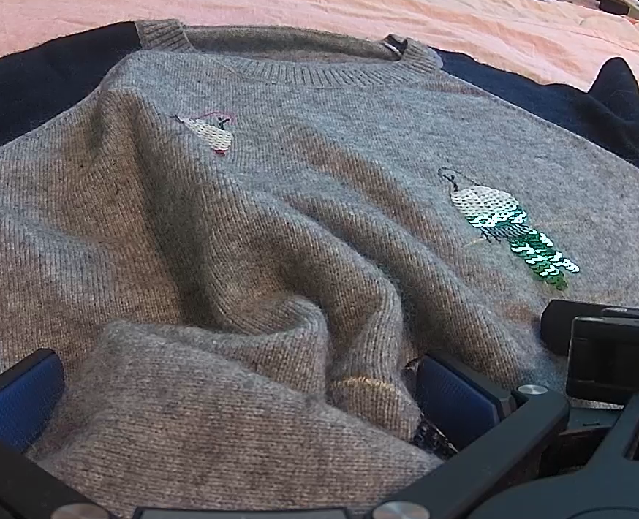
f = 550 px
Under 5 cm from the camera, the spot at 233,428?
Nope.

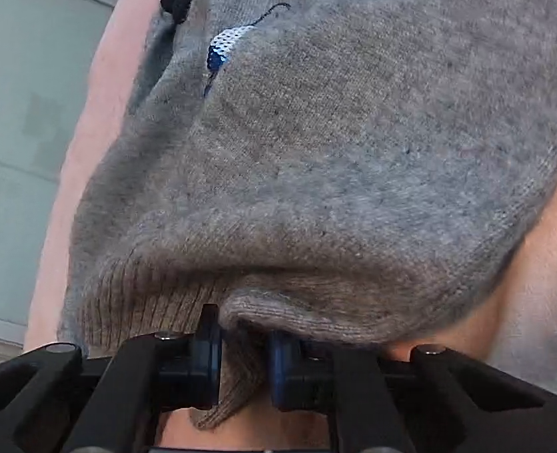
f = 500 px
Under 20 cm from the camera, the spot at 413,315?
Yep.

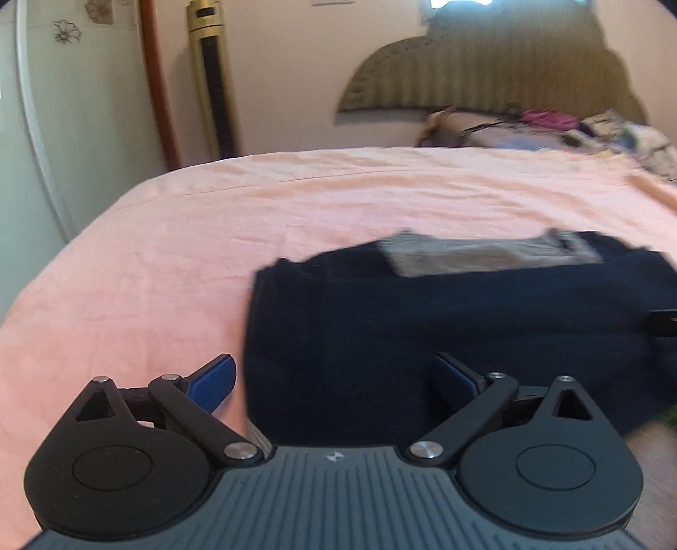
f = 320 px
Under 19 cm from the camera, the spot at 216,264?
Nope.

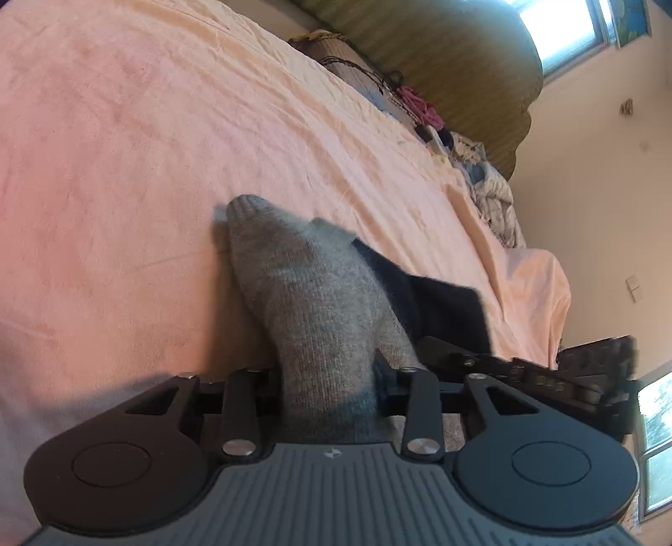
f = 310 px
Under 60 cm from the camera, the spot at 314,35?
Nope.

